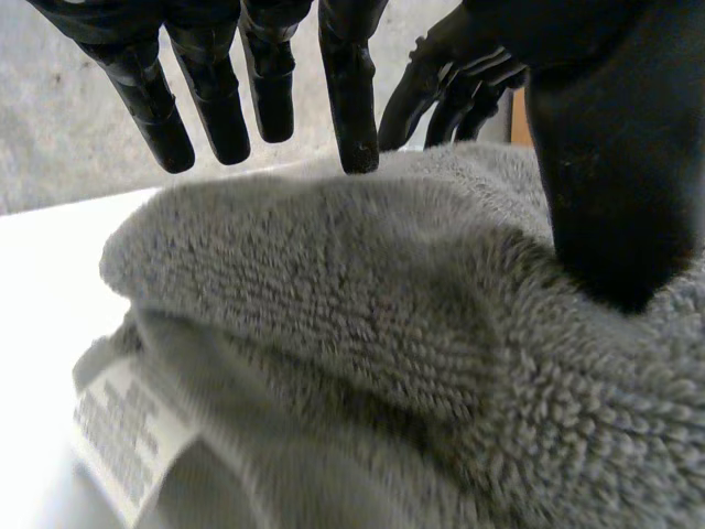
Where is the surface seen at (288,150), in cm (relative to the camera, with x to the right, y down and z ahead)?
(-11.8, -21.2, 77.7)

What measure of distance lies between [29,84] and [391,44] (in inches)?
24.48

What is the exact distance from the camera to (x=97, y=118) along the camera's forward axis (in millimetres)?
565

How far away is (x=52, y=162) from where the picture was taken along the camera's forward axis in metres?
0.543

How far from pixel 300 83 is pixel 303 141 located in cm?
10.0

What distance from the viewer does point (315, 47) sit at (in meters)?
0.767

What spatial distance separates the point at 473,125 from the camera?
239 millimetres

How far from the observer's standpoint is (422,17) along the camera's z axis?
888 mm

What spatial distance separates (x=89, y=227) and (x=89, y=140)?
0.179 meters

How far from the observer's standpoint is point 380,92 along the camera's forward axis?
2.882ft

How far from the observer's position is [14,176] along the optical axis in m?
0.520

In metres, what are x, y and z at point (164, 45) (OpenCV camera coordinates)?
(-0.265, -0.312, 0.602)

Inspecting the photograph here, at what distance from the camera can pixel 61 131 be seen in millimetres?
542

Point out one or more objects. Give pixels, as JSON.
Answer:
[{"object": "white label", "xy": [121, 435]}]
